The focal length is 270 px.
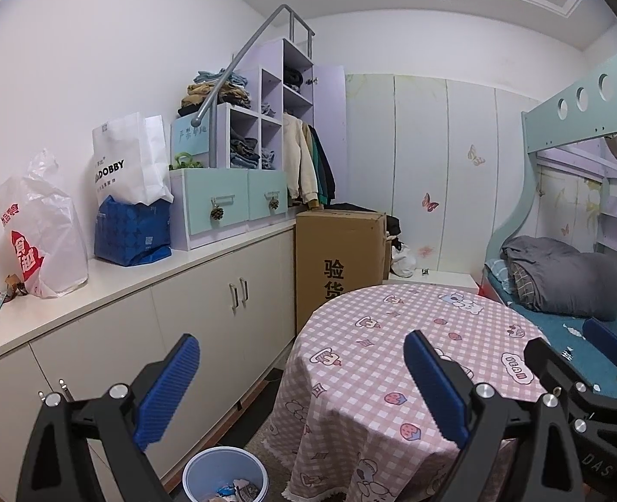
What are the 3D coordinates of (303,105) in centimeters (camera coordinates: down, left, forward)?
(-109.3, 3.0, 177.0)

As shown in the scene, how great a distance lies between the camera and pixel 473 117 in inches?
57.40

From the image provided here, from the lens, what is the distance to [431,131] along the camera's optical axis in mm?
1611

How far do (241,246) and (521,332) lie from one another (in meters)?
0.96

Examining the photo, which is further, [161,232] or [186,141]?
[186,141]

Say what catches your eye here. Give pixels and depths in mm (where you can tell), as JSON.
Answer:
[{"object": "blue bag", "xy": [135, 233], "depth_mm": 703}, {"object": "grey-blue waste bin", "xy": [226, 486]}, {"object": "paper bag", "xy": [130, 159], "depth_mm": 664}, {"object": "cardboard box", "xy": [339, 258], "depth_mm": 1342}, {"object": "white cabinet", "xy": [195, 310], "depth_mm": 788}, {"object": "plastic bag", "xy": [46, 237]}]

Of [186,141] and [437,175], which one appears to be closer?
[186,141]

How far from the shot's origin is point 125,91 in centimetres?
78.1

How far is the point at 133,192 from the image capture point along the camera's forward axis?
673mm

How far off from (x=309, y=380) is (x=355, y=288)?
99.8 centimetres

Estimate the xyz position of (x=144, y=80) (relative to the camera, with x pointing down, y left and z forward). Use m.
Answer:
(-0.790, 0.736, 0.850)

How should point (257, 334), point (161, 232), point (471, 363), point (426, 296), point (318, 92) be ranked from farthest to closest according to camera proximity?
1. point (318, 92)
2. point (257, 334)
3. point (161, 232)
4. point (426, 296)
5. point (471, 363)

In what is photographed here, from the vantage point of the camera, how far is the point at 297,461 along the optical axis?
0.37 m

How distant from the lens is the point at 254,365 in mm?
1159

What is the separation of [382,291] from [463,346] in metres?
0.30

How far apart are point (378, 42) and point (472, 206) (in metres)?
1.45

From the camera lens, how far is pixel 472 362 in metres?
0.38

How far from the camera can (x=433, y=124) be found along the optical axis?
1595 mm
